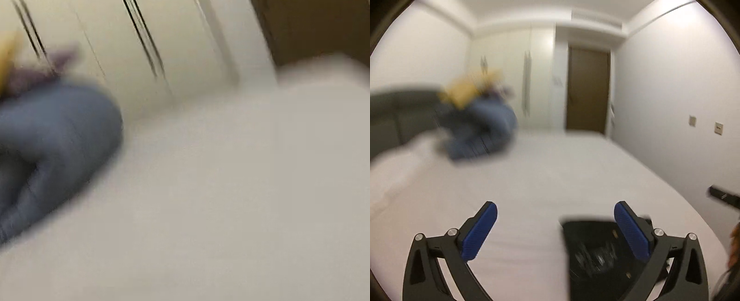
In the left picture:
deeper object, point column 310, row 25 vs point column 148, row 20 = Point column 310, row 25.
point column 186, row 79 distance from lens = 2.50m.
viewer distance to point column 50, row 209 = 0.95m.
point-to-point distance point column 186, row 79–point column 50, row 209 = 1.73m.
distant one of point column 0, row 147, point column 124, row 89 = Point column 124, row 89.
range point column 310, row 25 to point column 148, row 20 = 1.39m.
point column 84, row 129 camera depth = 1.11m.
range point column 124, row 89 to point column 0, row 147 = 1.70m.
